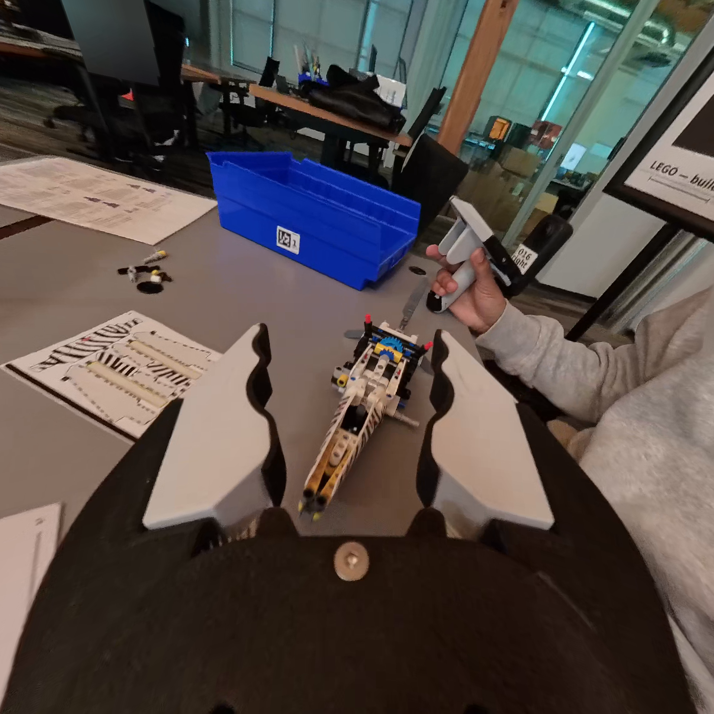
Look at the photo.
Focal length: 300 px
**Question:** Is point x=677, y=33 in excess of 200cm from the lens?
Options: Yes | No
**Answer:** Yes

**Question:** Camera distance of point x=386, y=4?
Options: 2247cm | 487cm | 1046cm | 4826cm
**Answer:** 487cm

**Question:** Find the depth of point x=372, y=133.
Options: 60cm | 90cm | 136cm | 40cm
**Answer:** 136cm

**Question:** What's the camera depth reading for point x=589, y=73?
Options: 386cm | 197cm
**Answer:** 386cm

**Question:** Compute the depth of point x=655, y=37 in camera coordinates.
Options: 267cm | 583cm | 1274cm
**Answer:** 267cm

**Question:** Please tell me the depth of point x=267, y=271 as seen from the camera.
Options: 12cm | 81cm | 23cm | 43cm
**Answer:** 43cm

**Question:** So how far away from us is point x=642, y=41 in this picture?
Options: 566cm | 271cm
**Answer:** 271cm

